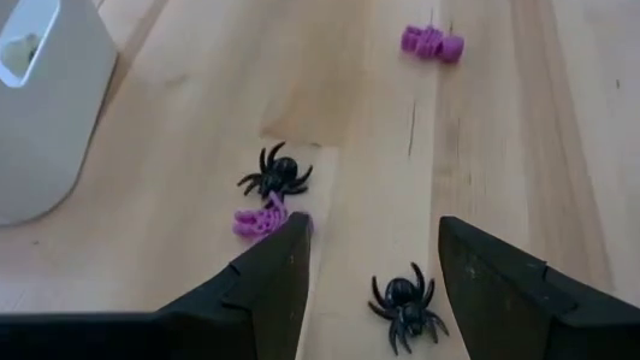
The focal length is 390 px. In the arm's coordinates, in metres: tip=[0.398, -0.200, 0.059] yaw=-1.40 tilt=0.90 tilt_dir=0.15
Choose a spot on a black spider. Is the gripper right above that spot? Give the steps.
Black spider: pixel (406, 304)
Spot straight below the gripper: (361, 288)
Offset right in the image ≈ 0.017 m
Offset up in the image ≈ -0.007 m
Image right, in the arm's axes = (cos(yaw), sin(yaw)) = (cos(-1.40), sin(-1.40)) = (0.170, -0.985)
Image up, in the arm's axes = (-sin(yaw), cos(yaw)) = (0.985, 0.170)
Move = offset right · image right + offset up · image up = 0.017 · (0.170, -0.985) + (-0.007) · (0.985, 0.170) = (-0.004, -0.018) m
Target = tip + move = (0.398, -0.200) + (-0.004, -0.018) = (0.394, -0.218) m
Length of the move = √((-0.004)² + (-0.018)²) = 0.018 m
Lined up (within 0.02 m)? 0.018 < 0.02, so yes
